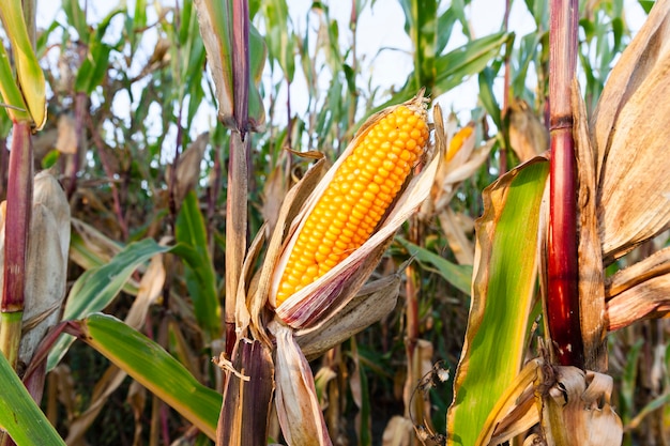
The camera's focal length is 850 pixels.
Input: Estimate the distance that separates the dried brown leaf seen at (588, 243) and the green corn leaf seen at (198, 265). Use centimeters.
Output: 63.0 cm
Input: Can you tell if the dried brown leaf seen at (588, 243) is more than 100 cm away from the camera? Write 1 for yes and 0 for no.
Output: 0
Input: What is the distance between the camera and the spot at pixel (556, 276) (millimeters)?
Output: The camera is 611 mm from the spot at pixel (556, 276).
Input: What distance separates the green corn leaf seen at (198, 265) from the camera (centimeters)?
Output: Depth: 112.2 cm.
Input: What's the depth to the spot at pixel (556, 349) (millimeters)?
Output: The spot at pixel (556, 349) sits about 611 mm away.
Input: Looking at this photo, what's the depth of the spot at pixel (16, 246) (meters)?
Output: The depth is 0.713 m.
